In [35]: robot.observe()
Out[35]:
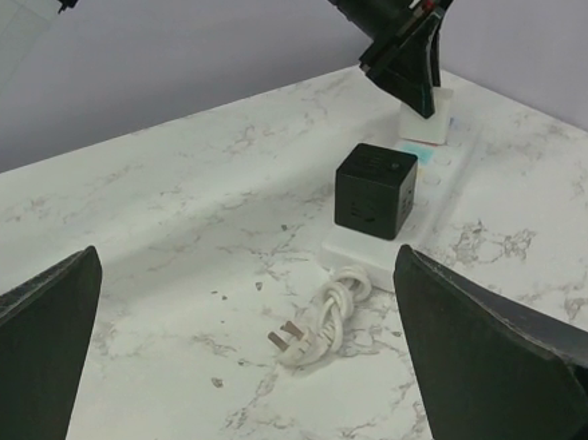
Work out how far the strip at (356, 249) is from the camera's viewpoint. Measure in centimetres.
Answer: About 47.0 cm.
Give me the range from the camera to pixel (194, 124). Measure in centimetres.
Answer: Maybe 72.4 cm.
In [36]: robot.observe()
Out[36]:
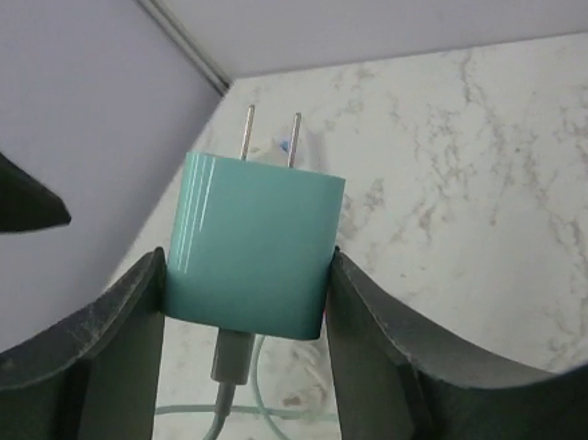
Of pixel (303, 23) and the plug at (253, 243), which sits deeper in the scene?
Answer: The more distant is pixel (303, 23).
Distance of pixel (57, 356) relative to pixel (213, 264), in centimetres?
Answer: 5.4 cm or so.
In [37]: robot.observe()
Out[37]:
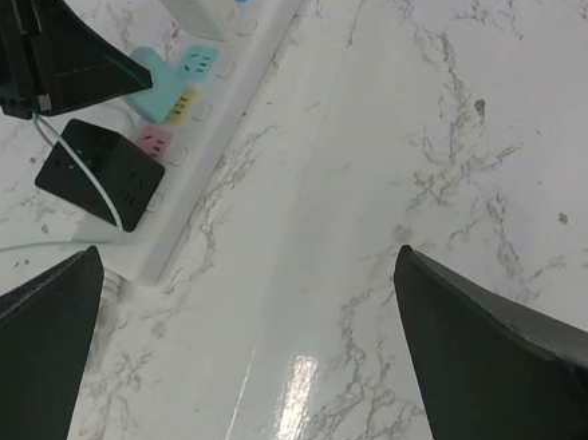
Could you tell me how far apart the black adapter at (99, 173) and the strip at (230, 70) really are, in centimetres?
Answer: roughly 14.1 cm
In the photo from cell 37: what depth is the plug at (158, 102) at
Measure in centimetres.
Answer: 39.5 cm, roughly.
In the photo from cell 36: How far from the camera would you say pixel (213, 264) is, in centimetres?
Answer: That's 12.7 cm.
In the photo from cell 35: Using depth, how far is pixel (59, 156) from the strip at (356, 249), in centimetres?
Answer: Estimated: 42.2 cm.
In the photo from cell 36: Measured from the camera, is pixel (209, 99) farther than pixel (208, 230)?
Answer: yes
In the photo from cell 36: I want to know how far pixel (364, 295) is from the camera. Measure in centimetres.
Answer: The depth is 10.9 cm.
